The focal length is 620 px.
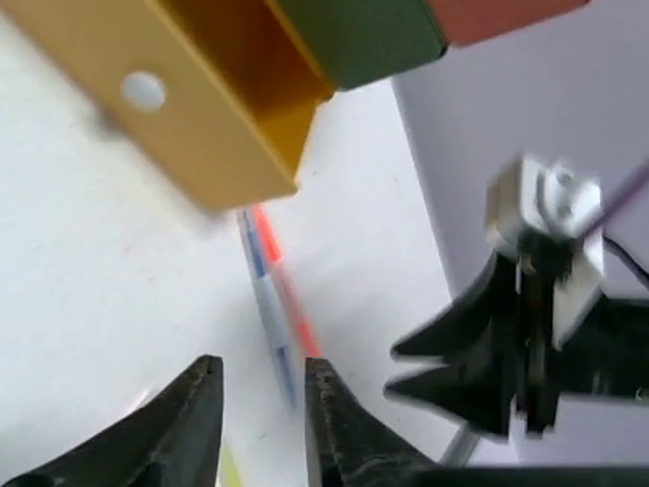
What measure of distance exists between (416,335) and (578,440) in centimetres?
44.4

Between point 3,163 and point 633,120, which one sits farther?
point 633,120

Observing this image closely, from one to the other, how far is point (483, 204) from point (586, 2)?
1.271 feet

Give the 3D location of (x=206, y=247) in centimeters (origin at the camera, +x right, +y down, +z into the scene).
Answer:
(-7.2, 0.3, 37.4)

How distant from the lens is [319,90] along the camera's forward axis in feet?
1.27

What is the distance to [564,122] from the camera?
0.63 metres

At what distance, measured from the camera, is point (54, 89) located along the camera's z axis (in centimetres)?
30.5

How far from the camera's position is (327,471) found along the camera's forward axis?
0.08 m

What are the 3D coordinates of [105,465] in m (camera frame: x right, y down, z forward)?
(-0.029, 0.029, 0.078)

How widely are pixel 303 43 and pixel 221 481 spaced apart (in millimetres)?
255

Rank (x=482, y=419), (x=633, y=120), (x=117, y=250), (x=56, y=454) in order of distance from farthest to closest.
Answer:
(x=633, y=120) > (x=482, y=419) > (x=117, y=250) > (x=56, y=454)

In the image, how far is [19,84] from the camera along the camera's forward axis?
289mm

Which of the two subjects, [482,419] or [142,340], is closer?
[142,340]

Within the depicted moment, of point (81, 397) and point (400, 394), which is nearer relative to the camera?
point (81, 397)

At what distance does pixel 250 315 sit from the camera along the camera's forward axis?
0.40 m

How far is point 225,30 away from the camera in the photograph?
1.336 ft

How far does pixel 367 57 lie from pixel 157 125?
4.86 inches

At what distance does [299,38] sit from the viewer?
1.183ft

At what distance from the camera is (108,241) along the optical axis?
314mm

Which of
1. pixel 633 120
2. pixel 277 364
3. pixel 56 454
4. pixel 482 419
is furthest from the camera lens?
pixel 633 120

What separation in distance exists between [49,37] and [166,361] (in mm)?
172

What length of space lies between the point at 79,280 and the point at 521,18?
25.3cm

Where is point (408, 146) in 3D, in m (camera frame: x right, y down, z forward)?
(0.085, -0.098, 0.657)
